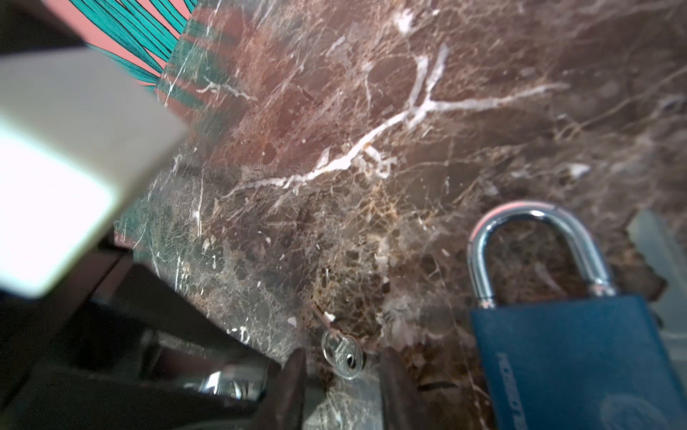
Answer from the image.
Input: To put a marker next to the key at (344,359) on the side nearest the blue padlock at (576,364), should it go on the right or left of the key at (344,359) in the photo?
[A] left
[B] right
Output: B
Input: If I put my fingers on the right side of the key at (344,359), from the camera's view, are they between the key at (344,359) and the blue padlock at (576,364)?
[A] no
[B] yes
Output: B
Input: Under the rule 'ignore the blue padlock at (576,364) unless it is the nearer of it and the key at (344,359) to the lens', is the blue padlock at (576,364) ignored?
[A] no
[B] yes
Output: A
